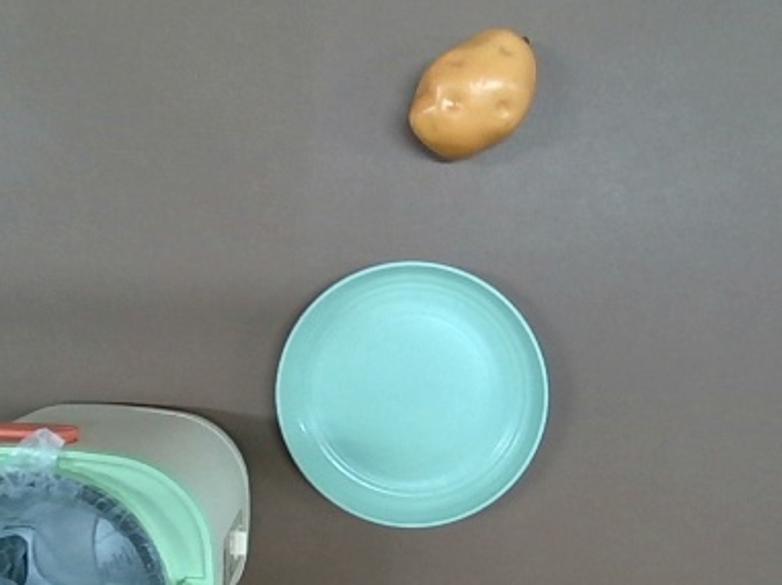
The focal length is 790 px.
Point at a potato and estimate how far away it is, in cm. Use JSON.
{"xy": [475, 93], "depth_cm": 51.2}
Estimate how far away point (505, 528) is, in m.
0.632
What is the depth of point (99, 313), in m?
0.590
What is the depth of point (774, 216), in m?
0.581
